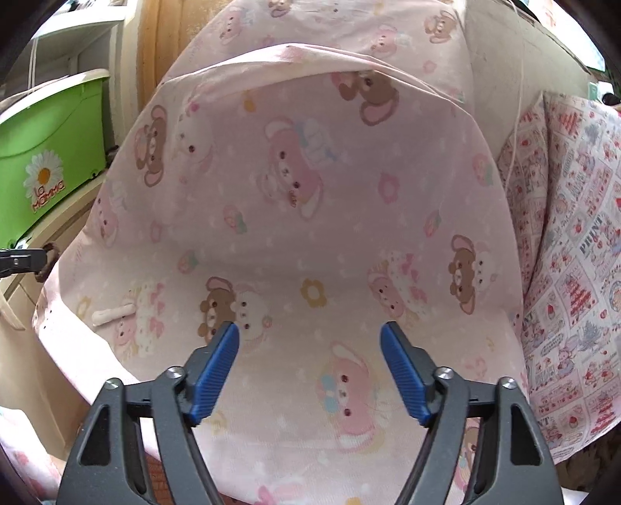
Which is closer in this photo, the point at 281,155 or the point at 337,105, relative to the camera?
the point at 337,105

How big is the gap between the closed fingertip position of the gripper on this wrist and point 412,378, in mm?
67

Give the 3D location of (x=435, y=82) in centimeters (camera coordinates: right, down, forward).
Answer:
(16.0, -22.9, 20.8)

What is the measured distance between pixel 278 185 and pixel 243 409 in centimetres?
18.4

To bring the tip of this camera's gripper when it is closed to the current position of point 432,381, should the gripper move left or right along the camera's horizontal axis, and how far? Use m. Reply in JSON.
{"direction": "right", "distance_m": 0.041}

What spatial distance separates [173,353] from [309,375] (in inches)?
4.47

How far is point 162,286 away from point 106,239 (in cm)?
11.9

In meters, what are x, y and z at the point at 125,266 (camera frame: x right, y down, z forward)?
(-0.220, 0.005, 0.221)

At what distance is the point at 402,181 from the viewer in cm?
18.1

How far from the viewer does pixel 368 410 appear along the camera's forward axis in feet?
0.489

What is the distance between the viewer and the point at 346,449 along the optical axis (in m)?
0.125

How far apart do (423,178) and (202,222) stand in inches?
8.84

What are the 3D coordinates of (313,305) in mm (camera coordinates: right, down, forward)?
(3, 40, 221)

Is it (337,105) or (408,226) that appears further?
(408,226)

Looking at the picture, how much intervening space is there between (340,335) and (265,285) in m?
0.088

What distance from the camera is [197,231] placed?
24.3 centimetres

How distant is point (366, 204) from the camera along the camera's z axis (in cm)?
19.8

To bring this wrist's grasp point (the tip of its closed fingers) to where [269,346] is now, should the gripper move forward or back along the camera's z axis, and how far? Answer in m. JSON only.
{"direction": "forward", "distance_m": 0.055}

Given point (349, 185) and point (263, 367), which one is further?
point (349, 185)

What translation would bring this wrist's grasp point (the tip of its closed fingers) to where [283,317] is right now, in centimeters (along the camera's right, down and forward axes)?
(-2.5, 1.3, 7.8)

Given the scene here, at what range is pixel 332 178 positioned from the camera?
0.618 ft

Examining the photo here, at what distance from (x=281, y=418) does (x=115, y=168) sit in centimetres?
31.8

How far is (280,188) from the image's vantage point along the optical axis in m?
0.204

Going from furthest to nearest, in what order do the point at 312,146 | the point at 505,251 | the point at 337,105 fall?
the point at 505,251
the point at 312,146
the point at 337,105

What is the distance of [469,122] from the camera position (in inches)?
6.11

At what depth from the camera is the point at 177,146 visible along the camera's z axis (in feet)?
0.583

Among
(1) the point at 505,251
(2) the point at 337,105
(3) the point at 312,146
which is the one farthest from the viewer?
(1) the point at 505,251
